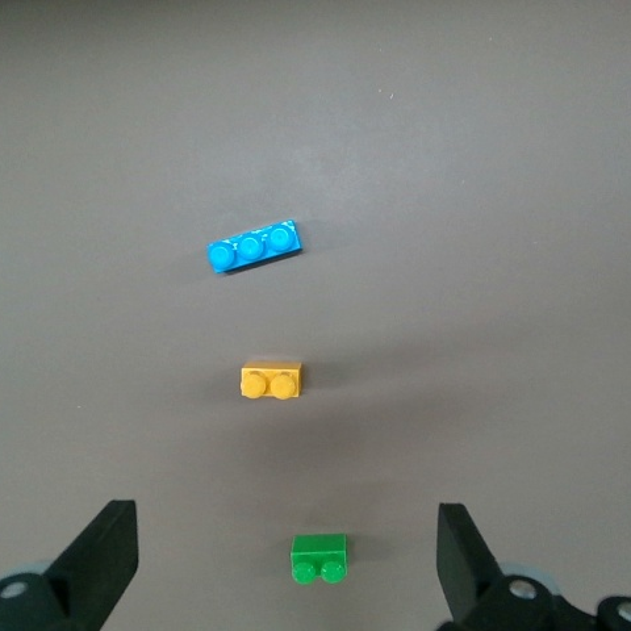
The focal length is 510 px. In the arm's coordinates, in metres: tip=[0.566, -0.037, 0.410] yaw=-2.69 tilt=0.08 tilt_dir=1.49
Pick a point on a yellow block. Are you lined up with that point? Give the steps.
Yellow block: at (275, 380)
Where the gripper would land: (328, 317)
Gap right in the image ≈ -0.056 m
Gap up in the image ≈ -0.061 m
Image right, in the arm's axes = (cos(yaw), sin(yaw)) = (cos(-2.69), sin(-2.69)) = (-0.900, -0.436)
Image up, in the arm's axes = (-sin(yaw), cos(yaw)) = (0.436, -0.900)
Move = gap right * image right + gap up * image up = -0.056 * (-0.900, -0.436) + (-0.061) * (0.436, -0.900) = (0.024, 0.079) m
Goal = tip + move = (0.566, -0.037) + (0.024, 0.079) = (0.590, 0.042) m
Length of the move = sqrt(0.024^2 + 0.079^2) = 0.083 m
Lined up (within 0.02 m)? 0.083 >= 0.02, so no
